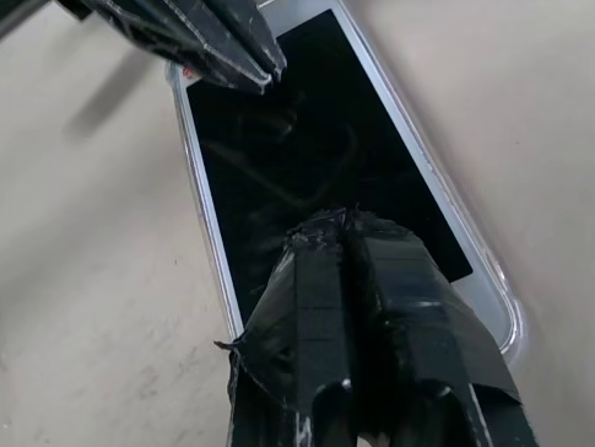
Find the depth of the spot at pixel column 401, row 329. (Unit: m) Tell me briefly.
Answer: Estimated at 0.061 m.
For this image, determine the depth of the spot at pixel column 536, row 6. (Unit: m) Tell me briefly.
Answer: Maybe 0.133 m.
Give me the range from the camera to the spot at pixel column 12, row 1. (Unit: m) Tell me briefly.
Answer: Its depth is about 0.127 m.
